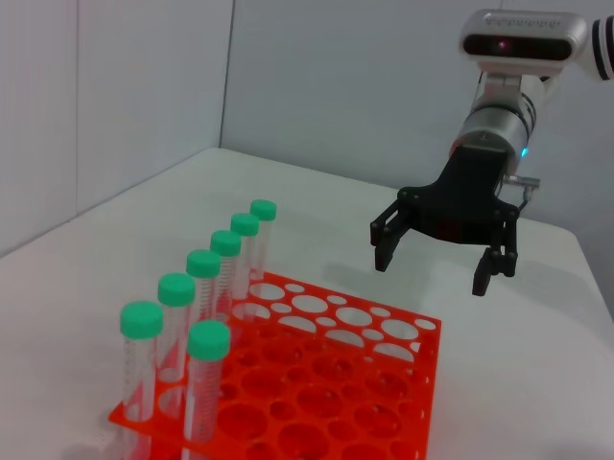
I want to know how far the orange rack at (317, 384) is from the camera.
around 37.0 centimetres
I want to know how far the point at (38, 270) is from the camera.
around 53.7 centimetres
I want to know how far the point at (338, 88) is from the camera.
around 89.2 centimetres
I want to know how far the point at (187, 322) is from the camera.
around 34.1 centimetres
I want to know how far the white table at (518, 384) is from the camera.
around 50.7 centimetres
